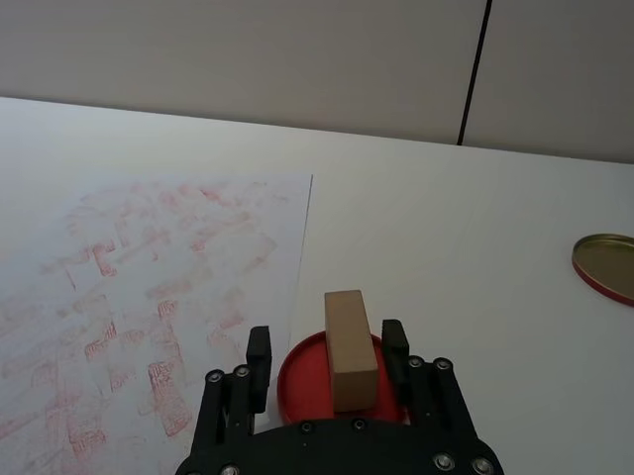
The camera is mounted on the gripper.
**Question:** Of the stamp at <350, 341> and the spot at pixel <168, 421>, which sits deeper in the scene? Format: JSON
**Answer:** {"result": "spot at pixel <168, 421>"}

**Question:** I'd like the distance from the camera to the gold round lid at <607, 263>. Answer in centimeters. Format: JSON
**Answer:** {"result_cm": 25.5}

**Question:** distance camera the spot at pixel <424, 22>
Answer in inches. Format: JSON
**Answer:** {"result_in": 14.5}

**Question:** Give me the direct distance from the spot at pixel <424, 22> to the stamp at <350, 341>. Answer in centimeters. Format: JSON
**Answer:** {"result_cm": 33.8}

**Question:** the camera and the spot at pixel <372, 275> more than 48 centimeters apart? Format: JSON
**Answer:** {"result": false}

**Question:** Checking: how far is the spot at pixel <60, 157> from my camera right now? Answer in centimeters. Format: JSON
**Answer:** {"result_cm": 38.2}

